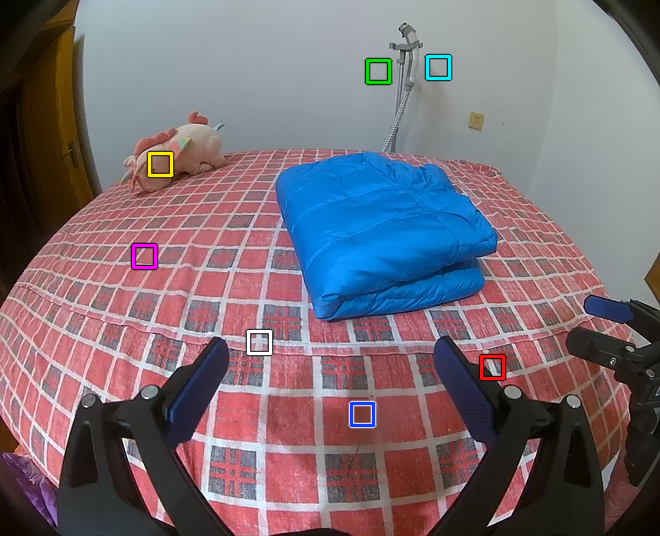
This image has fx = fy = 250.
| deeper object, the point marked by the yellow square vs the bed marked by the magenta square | point marked by the yellow square |
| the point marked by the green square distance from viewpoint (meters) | 0.86 |
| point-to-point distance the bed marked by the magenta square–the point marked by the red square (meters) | 0.51 |
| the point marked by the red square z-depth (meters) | 0.22 |
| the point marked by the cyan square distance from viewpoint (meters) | 0.82 |
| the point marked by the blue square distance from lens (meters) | 0.19 |
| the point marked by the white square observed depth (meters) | 0.23 |
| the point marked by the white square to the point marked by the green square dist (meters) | 1.19 |
